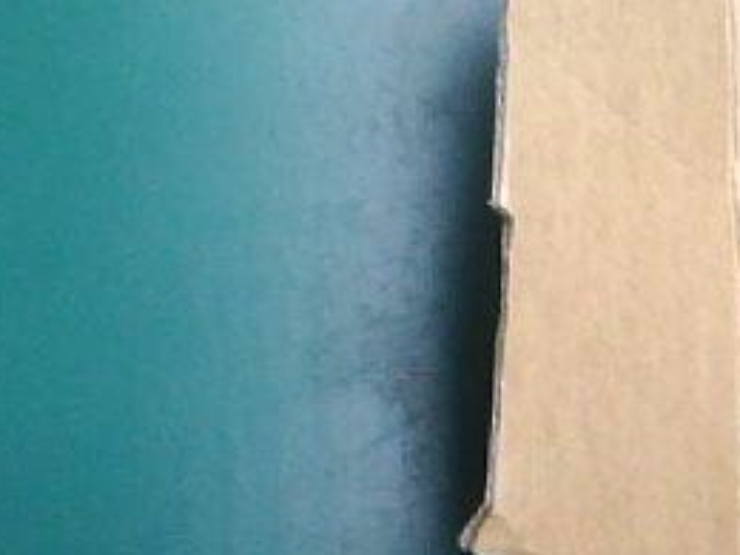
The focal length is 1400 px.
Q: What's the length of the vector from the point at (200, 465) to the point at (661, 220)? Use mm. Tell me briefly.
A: The 3D distance between the point at (200, 465) and the point at (661, 220) comes to 114 mm.
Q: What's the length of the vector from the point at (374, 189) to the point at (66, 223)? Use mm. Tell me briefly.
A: The 3D distance between the point at (374, 189) and the point at (66, 223) comes to 73 mm.
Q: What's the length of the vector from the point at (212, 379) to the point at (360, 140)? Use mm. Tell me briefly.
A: The 3D distance between the point at (212, 379) and the point at (360, 140) comes to 68 mm.
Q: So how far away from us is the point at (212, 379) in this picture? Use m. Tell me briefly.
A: The point at (212, 379) is at a depth of 0.320 m.
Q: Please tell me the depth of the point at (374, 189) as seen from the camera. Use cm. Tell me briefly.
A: The point at (374, 189) appears at a camera distance of 33.4 cm.
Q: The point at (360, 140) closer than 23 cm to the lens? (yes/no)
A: no
